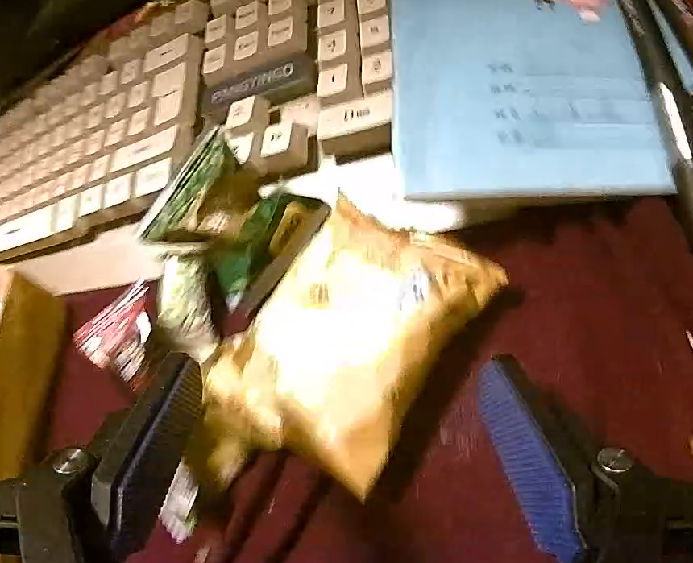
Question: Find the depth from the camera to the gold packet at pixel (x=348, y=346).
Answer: about 5.3 in

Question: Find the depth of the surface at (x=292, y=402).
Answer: about 5.4 in

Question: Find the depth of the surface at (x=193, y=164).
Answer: about 6.8 in

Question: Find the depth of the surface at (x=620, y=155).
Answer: about 4.7 in

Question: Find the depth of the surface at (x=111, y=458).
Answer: about 3.1 in

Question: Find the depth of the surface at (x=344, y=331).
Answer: about 5.4 in

